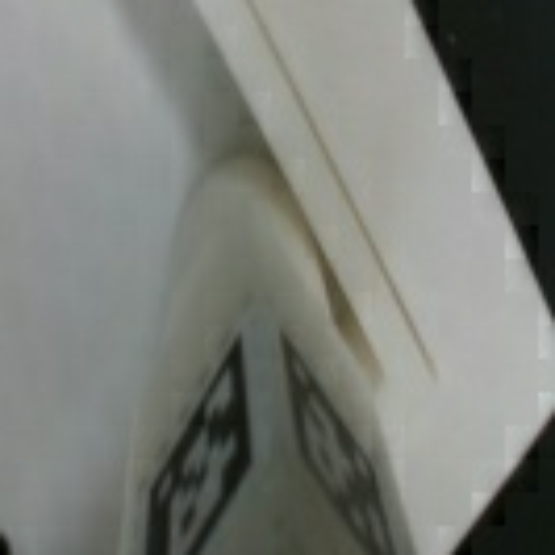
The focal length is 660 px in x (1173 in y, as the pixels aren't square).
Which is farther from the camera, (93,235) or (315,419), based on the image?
(93,235)

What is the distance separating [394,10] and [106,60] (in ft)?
0.20

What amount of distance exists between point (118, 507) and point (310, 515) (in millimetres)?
103

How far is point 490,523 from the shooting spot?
6.97 inches

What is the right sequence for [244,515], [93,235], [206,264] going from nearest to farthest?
[244,515] < [206,264] < [93,235]

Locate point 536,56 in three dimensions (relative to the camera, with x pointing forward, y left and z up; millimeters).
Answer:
(152, -58, 28)

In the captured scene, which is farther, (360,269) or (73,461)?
(73,461)

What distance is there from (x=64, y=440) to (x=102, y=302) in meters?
0.02

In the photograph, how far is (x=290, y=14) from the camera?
116 millimetres

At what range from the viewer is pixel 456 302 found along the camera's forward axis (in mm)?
131

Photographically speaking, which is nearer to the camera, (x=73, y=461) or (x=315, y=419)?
(x=315, y=419)

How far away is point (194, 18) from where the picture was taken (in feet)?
0.46

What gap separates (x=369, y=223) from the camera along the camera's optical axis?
0.413 ft

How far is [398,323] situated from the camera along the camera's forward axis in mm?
131

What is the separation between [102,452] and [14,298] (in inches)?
1.16

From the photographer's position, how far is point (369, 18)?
118 millimetres

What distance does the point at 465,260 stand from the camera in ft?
0.42

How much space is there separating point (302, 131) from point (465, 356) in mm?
43

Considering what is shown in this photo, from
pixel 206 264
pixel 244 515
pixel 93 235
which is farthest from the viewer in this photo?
pixel 93 235

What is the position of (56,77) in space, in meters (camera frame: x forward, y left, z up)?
(0.140, 0.048, 0.024)

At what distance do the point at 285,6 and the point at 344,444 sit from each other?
46 mm

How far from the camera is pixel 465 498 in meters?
0.14

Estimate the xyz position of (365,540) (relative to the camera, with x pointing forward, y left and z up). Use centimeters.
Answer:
(8.2, -1.1, -1.8)
